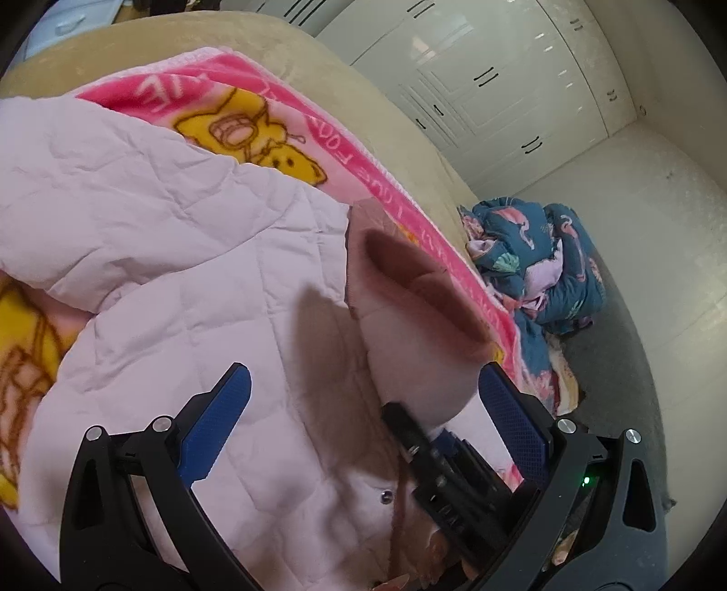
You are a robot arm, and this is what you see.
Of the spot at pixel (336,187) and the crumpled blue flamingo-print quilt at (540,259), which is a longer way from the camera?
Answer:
The crumpled blue flamingo-print quilt at (540,259).
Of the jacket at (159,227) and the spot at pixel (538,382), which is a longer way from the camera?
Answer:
The spot at pixel (538,382).
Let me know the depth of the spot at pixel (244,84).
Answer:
33.3 cm.
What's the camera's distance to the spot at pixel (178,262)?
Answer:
16.4 cm.
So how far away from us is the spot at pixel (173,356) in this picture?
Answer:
14.1 cm.
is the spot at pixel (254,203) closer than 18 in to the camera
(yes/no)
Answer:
Yes.
